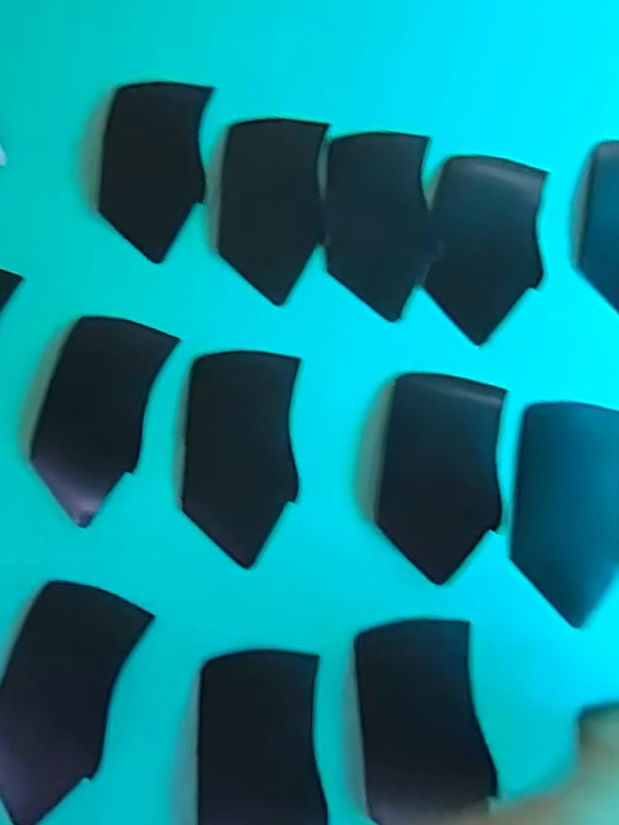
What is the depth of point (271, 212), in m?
0.494
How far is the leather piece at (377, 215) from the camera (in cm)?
49.4
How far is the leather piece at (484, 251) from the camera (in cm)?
48.4
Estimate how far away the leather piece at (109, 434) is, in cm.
46.5
